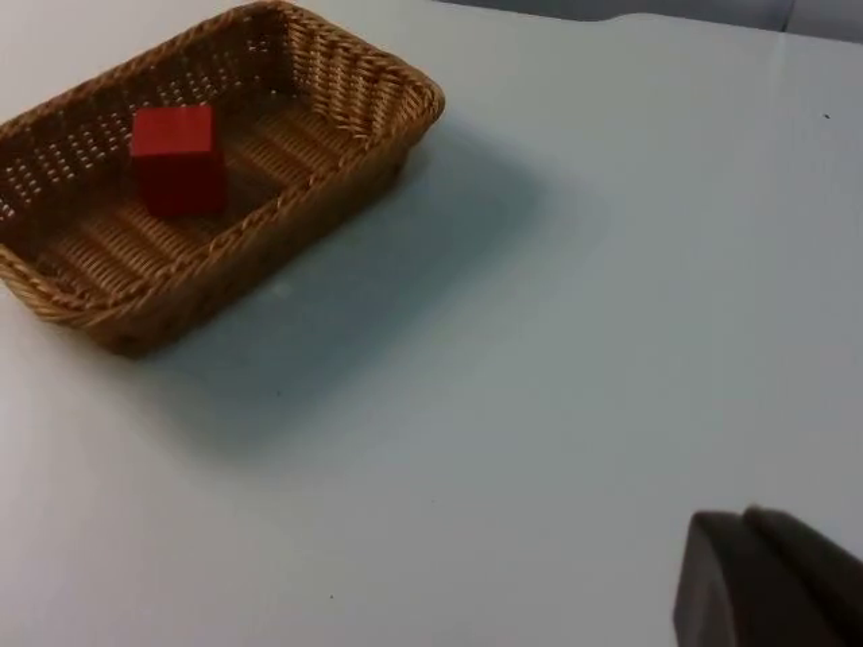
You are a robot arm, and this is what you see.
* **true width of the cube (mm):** 56
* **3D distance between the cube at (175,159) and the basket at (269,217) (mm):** 89
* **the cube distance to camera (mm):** 524
